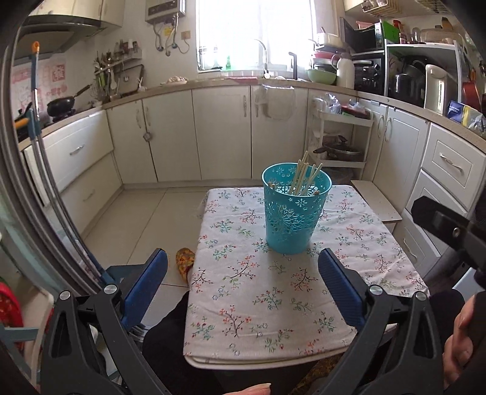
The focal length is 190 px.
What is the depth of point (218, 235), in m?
0.423
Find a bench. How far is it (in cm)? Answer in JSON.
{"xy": [273, 306], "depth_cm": 27.4}
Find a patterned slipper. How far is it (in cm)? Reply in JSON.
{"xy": [185, 263], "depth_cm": 74.3}
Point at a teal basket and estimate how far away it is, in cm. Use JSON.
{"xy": [293, 217], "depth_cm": 30.8}
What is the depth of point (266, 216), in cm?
36.1
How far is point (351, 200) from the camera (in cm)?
51.6
